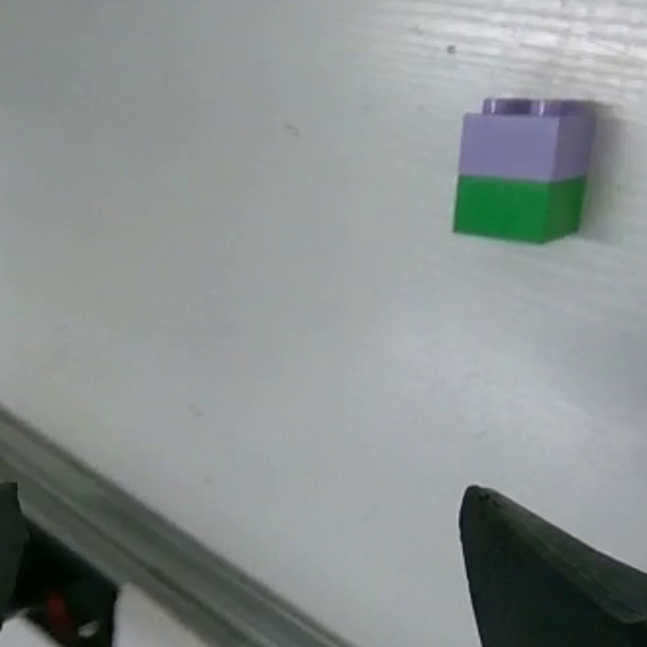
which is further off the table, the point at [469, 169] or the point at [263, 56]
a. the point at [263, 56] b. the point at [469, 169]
b
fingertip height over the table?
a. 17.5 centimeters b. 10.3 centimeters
a
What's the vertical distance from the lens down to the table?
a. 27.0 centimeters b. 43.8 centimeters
a
